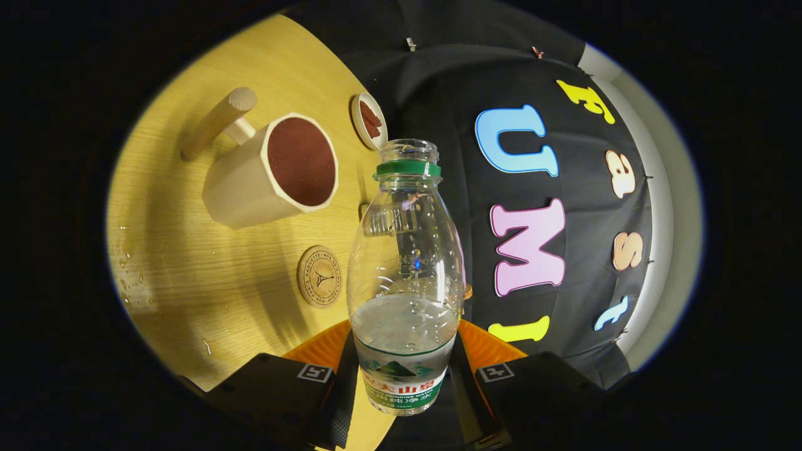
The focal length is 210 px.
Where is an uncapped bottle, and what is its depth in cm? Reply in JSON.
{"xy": [405, 275], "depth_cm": 8.8}
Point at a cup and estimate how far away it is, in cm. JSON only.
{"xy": [269, 172], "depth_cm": 8.5}
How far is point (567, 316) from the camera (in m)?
0.571
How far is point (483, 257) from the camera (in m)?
0.627
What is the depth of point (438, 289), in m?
0.090
